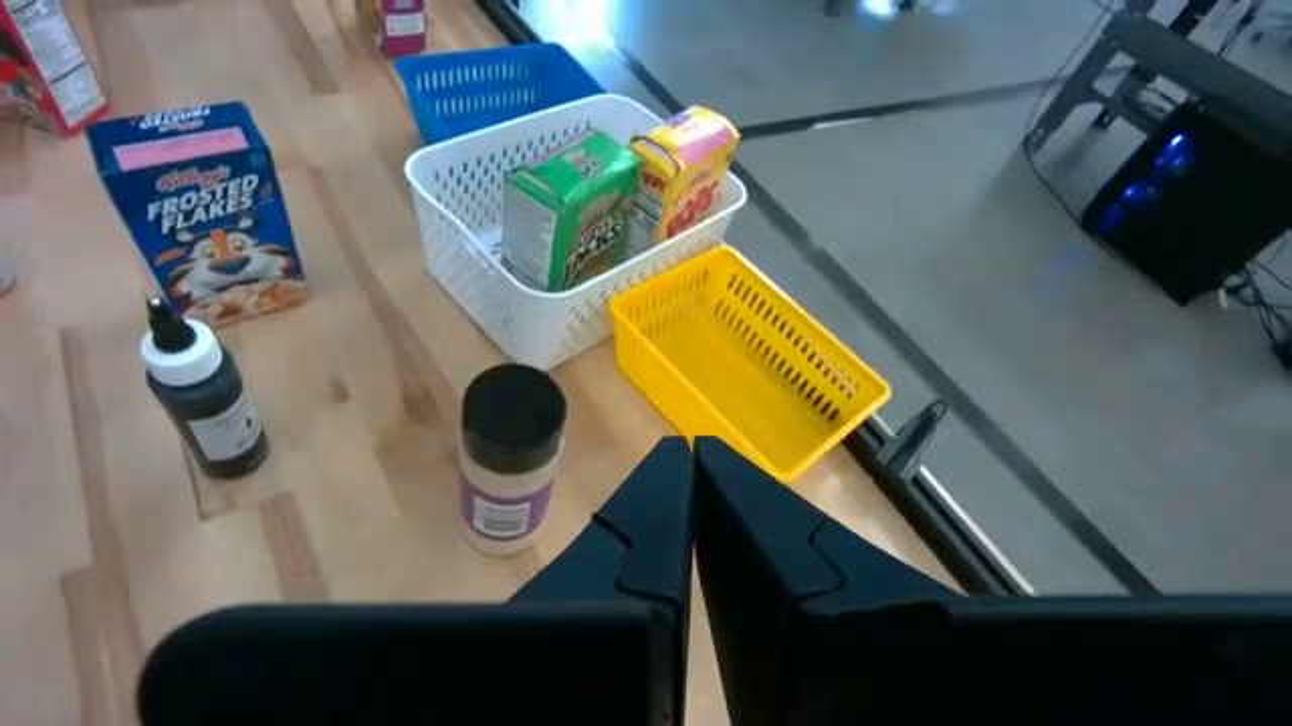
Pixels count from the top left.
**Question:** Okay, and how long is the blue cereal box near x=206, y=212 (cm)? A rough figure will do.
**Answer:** Around 13 cm

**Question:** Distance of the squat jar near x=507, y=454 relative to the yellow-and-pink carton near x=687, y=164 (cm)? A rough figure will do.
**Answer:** Around 21 cm

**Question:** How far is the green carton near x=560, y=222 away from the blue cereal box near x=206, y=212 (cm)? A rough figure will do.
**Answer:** Around 19 cm

